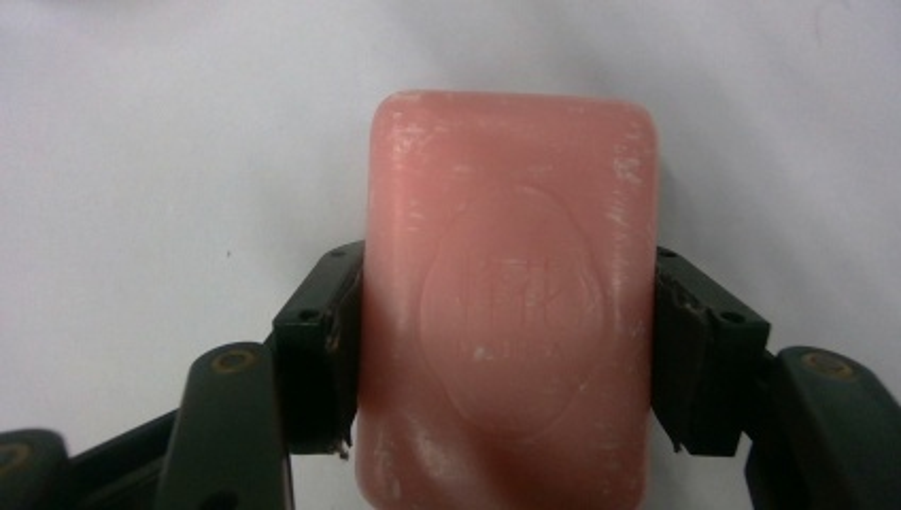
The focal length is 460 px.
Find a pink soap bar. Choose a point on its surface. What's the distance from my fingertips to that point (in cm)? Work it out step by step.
Where the fingertips would meet: pixel (486, 281), depth ≈ 11.2 cm
Pink soap bar: pixel (511, 228), depth ≈ 7.0 cm
Ahead = object depth - fingertip depth = 7.0 - 11.2 = -4.2 cm
Right of the fingertips ≈ 0.0 cm
Down from the fingertips ≈ -1.1 cm
Straight-line distance = √(ahead² + right² + down²) = √((-4.2)² + 0.0² + (-1.1)²) = 4.3 cm
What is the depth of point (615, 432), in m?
0.071
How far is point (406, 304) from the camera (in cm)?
7.1
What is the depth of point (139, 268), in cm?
11.0
